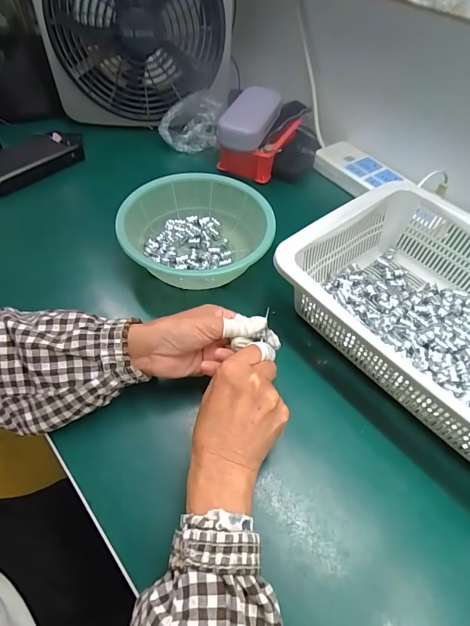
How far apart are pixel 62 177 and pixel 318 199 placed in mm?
431

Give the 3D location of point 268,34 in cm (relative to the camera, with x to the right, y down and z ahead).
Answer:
(7.1, -58.8, 78.6)

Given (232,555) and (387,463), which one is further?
(387,463)

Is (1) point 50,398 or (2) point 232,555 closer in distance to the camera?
(2) point 232,555

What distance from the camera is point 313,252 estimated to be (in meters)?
0.417

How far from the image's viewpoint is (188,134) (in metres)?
0.672

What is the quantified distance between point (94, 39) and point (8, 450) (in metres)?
1.109

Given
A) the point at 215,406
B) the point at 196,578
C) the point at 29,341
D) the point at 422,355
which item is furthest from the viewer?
the point at 422,355

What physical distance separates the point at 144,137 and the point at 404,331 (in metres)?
0.593

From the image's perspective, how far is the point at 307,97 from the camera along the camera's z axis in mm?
986

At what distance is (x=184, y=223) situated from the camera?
525 millimetres

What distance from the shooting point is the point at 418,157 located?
2.277 feet

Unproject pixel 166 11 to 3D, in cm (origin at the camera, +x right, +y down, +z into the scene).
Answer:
(-11.1, -48.7, 59.9)

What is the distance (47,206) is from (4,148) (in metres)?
0.164

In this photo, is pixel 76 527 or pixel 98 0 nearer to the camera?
pixel 76 527

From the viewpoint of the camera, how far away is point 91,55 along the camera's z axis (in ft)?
2.089

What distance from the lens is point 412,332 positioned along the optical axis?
0.419 meters

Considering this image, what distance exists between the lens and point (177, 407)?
0.379 metres

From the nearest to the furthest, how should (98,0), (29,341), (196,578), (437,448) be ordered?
(196,578), (29,341), (437,448), (98,0)

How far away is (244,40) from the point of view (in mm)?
808

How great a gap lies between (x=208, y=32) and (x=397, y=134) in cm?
38.5

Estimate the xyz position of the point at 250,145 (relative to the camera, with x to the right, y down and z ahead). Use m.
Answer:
(0.024, -0.263, 0.584)

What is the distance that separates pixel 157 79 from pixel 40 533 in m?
0.731
